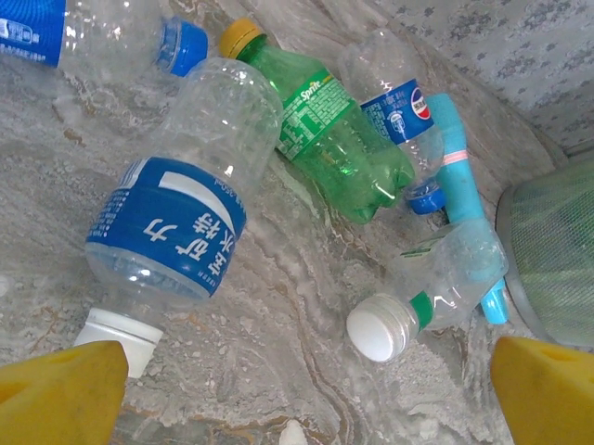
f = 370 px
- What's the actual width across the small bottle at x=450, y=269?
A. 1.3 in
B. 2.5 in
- B. 2.5 in
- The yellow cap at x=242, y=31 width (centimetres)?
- 1.8 cm
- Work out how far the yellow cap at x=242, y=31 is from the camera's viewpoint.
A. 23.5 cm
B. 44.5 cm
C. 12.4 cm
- A. 23.5 cm
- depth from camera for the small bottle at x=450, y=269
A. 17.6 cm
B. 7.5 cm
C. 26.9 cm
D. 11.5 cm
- C. 26.9 cm
